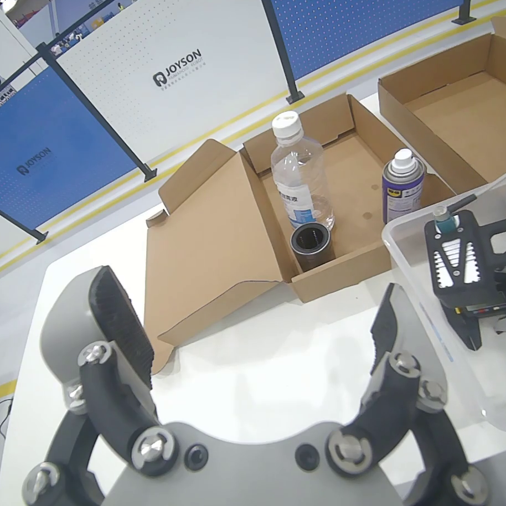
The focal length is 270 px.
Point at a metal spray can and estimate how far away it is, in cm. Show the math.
Pixel: (401, 186)
Edge pixels: (382, 186), (422, 186)
Apparent span = 422 − 382 = 40 px
True span ≈ 4.3 cm
Distance from the camera = focal length × true span / apparent span = 270 × 4.3 / 40 = 29.0 cm
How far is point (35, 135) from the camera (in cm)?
210.2
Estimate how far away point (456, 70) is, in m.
0.442
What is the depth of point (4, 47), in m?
1.832
